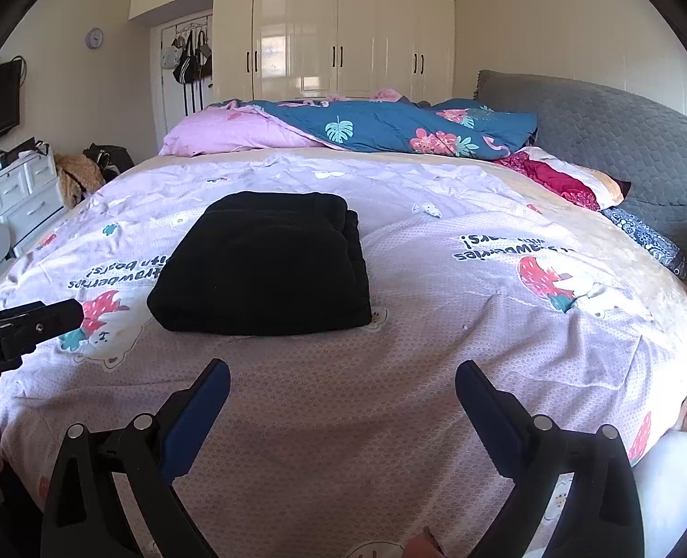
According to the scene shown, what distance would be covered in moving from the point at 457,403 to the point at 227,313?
18.5 cm

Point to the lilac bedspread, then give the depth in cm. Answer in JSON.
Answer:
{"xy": [436, 351], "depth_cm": 20.7}

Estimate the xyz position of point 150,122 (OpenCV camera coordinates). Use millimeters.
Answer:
(-2325, -1916, 2375)

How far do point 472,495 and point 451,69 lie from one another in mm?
3241

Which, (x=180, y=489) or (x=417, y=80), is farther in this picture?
(x=417, y=80)

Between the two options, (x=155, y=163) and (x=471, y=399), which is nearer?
(x=471, y=399)

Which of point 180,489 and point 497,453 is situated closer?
point 497,453

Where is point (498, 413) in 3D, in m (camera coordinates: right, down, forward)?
(0.048, 0.041, 0.069)

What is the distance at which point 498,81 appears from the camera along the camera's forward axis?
1379 millimetres

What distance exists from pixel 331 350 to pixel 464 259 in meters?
0.229

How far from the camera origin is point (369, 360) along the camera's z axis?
0.201 metres

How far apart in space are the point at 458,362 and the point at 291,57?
284.5 centimetres

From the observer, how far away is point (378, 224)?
41.8 centimetres

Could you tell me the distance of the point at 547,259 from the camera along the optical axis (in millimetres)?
347

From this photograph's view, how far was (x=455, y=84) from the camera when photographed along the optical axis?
2.234m

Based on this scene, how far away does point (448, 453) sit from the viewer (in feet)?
0.446

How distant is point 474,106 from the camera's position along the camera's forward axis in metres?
1.342

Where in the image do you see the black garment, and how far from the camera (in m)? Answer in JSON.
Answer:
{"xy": [263, 269], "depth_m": 0.227}

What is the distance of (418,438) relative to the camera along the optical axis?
5.73 inches
